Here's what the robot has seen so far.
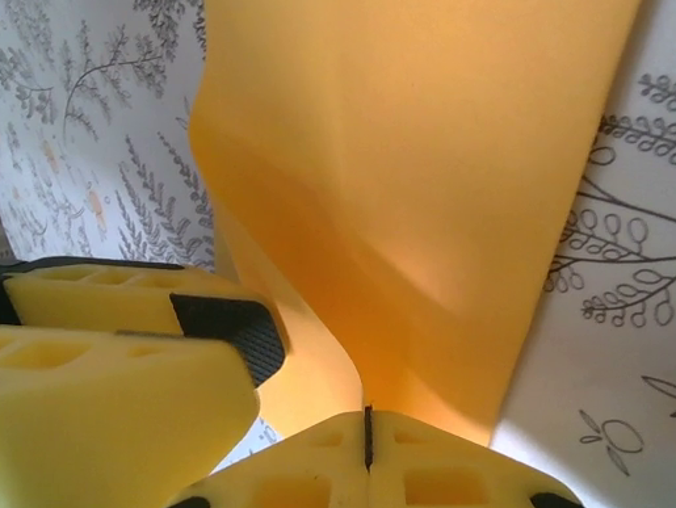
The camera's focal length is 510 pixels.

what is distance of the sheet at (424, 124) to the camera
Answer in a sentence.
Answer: In camera coordinates, the sheet at (424, 124) has a depth of 0.082 metres.
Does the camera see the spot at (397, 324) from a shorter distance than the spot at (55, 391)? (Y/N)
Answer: N
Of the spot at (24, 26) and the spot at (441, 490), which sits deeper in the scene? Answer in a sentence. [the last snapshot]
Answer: Looking at the spot at (24, 26) and the spot at (441, 490), the one further back is the spot at (24, 26).
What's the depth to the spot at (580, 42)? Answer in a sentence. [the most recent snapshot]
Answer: The spot at (580, 42) is at a depth of 0.061 metres.
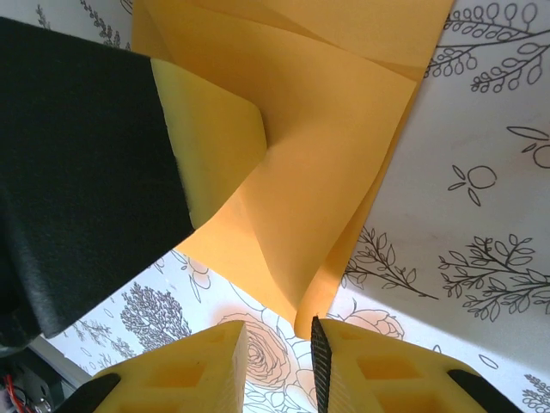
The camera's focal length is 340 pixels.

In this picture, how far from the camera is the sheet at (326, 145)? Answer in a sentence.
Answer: The range from the camera to the sheet at (326, 145) is 0.094 metres.
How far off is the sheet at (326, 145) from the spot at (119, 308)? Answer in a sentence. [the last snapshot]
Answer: Measured in 3D, the distance from the spot at (119, 308) to the sheet at (326, 145) is 0.157 metres.
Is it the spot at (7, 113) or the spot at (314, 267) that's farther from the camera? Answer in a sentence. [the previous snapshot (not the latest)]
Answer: When the spot at (7, 113) and the spot at (314, 267) are compared by camera distance, the farther is the spot at (7, 113).
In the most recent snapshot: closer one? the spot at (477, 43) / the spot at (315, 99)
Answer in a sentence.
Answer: Between the spot at (315, 99) and the spot at (477, 43), the nearer to the camera turns out to be the spot at (477, 43).
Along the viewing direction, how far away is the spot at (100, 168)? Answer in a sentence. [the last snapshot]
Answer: As far as I can tell, the spot at (100, 168) is 0.061 metres from the camera.
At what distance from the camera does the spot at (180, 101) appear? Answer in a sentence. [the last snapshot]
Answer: In camera coordinates, the spot at (180, 101) has a depth of 0.068 metres.
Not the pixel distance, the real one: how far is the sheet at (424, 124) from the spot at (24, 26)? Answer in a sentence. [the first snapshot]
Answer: The distance from the sheet at (424, 124) to the spot at (24, 26) is 0.226 metres.
